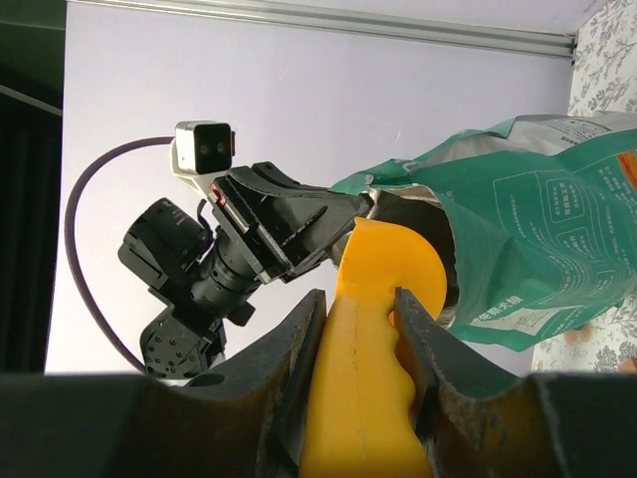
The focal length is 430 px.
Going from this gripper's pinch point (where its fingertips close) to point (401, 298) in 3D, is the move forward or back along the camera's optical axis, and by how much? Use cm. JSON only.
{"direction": "back", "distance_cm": 2.2}

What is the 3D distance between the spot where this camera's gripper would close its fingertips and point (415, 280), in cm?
3.7

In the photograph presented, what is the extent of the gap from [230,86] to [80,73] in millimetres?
298

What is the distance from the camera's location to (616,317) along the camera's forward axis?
47.0cm

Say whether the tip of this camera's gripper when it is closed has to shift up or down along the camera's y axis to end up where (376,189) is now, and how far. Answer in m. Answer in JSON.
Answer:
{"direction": "up", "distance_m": 0.054}

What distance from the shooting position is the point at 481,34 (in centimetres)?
75.9

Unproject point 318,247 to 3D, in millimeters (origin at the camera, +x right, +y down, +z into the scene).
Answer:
(1, 7, 333)

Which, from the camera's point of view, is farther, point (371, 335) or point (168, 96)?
point (168, 96)

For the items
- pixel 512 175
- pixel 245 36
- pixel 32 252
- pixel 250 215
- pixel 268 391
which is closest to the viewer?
pixel 268 391

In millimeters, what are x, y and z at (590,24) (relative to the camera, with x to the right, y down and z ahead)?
(427, -337, 632)

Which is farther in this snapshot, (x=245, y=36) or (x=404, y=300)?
(x=245, y=36)

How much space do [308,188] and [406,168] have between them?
0.294 ft

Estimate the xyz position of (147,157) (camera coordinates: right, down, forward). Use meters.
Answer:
(-0.329, -0.158, 0.877)

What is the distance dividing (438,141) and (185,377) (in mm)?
601

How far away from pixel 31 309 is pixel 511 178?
2557mm

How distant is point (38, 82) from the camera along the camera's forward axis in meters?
2.004

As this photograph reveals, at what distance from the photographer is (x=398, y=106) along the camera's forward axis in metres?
0.803

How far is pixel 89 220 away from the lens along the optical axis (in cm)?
90.0

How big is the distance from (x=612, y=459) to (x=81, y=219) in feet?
3.293

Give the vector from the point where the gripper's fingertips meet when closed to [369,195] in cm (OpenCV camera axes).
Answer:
(2.3, -5.1, 15.8)

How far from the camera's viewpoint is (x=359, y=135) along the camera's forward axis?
0.814 meters

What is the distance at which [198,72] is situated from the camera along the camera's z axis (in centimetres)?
85.2

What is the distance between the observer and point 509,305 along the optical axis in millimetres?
262

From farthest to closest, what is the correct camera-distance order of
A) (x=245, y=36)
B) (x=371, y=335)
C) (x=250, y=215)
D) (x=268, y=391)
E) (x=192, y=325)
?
(x=245, y=36) > (x=192, y=325) > (x=250, y=215) > (x=371, y=335) > (x=268, y=391)

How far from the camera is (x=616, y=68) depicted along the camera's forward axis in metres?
0.538

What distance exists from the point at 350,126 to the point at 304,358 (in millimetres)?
766

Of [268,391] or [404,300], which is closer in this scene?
[268,391]
